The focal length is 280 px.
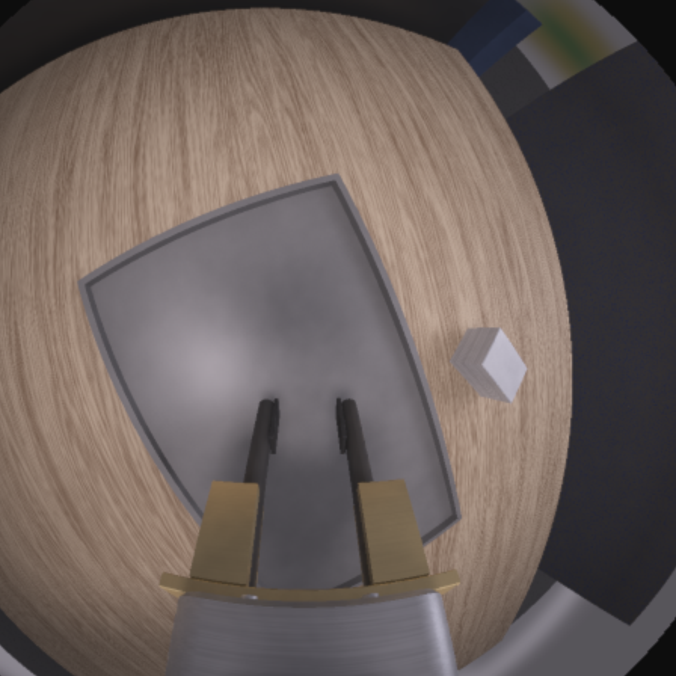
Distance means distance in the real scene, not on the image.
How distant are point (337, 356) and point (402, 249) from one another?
0.10 metres

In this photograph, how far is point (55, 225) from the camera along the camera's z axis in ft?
0.38

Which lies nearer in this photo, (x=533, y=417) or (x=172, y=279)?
(x=172, y=279)

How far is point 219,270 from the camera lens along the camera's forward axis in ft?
0.51

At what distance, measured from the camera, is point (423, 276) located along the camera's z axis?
207mm

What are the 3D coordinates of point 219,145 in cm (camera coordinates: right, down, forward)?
(-8.1, -14.1, 15.7)

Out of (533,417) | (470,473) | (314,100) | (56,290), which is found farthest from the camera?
(533,417)

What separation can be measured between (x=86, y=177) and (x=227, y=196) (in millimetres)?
119

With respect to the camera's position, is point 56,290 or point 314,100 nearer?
point 56,290

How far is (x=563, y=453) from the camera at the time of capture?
0.30 meters

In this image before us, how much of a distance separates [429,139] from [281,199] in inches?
6.72

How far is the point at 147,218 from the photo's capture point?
0.466 feet

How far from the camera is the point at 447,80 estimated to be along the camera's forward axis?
239 mm

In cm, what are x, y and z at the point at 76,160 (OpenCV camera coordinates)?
(-19.8, -14.5, 11.7)

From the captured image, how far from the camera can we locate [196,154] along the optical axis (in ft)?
0.50

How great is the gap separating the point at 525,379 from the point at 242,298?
0.935ft

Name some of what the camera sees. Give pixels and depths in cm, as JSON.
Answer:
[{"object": "tray", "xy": [284, 335], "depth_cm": 16.9}, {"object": "block", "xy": [489, 362], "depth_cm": 18.2}]

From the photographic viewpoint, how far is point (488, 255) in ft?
0.77
